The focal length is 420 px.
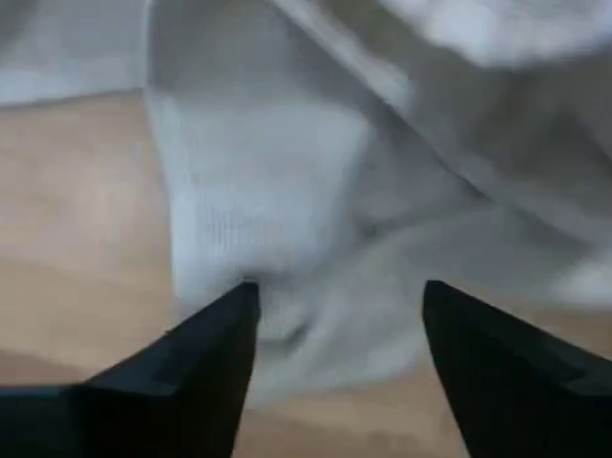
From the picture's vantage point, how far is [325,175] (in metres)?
0.104

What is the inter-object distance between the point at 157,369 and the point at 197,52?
0.234ft

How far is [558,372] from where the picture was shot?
6.1cm

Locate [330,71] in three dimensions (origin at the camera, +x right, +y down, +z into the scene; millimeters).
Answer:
(6, -38, 99)

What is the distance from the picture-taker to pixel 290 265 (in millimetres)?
107

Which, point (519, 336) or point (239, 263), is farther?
point (239, 263)

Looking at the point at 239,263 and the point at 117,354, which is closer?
the point at 239,263

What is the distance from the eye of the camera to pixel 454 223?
0.408ft

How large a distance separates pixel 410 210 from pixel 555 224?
40 millimetres

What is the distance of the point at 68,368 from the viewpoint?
18.3cm

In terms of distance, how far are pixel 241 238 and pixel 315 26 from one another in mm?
51

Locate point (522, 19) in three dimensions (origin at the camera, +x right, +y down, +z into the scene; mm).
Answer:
(44, -43, 84)

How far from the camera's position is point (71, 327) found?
0.178 meters

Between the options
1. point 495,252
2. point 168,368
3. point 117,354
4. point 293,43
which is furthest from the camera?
point 117,354

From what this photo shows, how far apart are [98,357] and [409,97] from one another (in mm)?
167

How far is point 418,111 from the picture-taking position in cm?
10.4

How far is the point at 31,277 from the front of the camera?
17.4cm

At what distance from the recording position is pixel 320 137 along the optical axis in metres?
0.103

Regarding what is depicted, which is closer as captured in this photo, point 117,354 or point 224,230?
point 224,230

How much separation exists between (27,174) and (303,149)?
0.125 meters

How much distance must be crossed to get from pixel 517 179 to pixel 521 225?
0.054 ft

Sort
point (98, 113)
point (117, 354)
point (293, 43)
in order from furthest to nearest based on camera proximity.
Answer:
point (117, 354)
point (98, 113)
point (293, 43)

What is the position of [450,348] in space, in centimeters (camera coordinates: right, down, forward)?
(3.1, 2.5, 8.8)
